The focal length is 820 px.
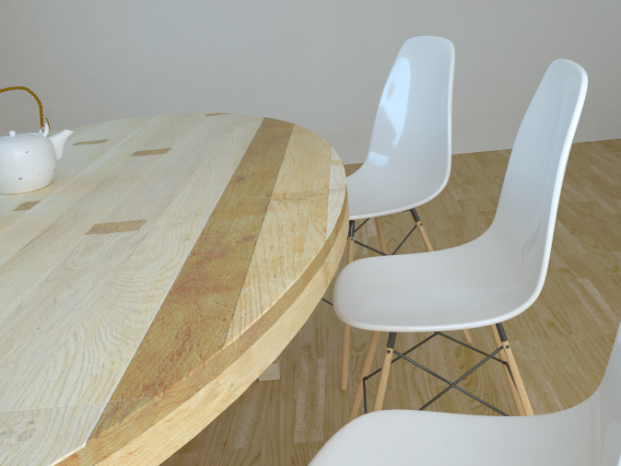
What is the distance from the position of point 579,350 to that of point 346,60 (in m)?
2.83

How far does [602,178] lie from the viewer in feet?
13.2

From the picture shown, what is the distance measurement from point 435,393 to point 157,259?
1200mm

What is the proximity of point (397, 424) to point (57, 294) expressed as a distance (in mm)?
501

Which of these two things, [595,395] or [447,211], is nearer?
[595,395]

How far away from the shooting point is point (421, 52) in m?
2.41

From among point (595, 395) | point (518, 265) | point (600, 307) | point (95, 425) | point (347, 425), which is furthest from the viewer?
point (600, 307)

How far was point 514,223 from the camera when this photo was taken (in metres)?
1.72

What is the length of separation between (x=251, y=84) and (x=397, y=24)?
36.4 inches

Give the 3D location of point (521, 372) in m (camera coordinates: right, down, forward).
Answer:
(0.58, 0.39, 2.23)

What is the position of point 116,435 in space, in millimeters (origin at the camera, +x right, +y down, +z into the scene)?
(-173, 181, 746)

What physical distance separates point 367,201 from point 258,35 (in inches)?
101

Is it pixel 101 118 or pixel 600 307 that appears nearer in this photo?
pixel 600 307

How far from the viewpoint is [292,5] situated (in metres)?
4.66

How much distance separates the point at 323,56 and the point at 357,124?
1.47 ft

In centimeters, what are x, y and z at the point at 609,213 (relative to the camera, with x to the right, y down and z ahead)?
(130, -9, 348)

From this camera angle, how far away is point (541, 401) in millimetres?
2073

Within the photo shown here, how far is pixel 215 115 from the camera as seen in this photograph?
8.09ft

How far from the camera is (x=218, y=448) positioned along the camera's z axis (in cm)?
205

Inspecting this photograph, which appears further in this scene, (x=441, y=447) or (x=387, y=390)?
(x=387, y=390)

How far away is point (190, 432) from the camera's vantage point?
830 millimetres

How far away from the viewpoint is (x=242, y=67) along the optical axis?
15.7 ft

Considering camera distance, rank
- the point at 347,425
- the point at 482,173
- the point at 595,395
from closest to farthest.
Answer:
the point at 595,395 < the point at 347,425 < the point at 482,173
